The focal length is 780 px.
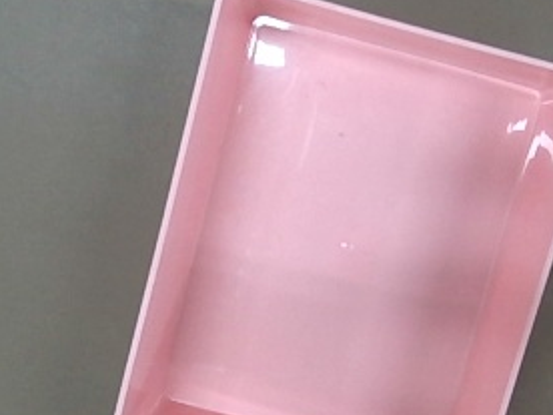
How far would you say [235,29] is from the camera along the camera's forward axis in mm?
515

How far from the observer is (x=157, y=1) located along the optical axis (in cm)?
56.8

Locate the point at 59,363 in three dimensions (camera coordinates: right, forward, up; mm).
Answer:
(-163, 610, -118)

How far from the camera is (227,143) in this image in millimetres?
577

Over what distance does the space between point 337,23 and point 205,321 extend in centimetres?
24.4

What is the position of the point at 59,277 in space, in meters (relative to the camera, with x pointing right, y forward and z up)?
(-0.161, 0.601, -0.052)

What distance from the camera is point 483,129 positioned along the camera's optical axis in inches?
22.12

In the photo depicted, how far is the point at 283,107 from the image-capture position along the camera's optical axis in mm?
571

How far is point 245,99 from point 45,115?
0.147 m

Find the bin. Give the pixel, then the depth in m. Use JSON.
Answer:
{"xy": [359, 267], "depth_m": 0.583}

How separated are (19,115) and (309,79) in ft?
0.703

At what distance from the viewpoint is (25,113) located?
0.586 meters

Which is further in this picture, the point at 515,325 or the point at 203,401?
the point at 203,401

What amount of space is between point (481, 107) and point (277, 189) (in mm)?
163

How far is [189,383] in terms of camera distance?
1.985 ft

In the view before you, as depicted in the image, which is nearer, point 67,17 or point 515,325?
point 515,325

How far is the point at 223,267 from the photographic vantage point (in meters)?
0.590
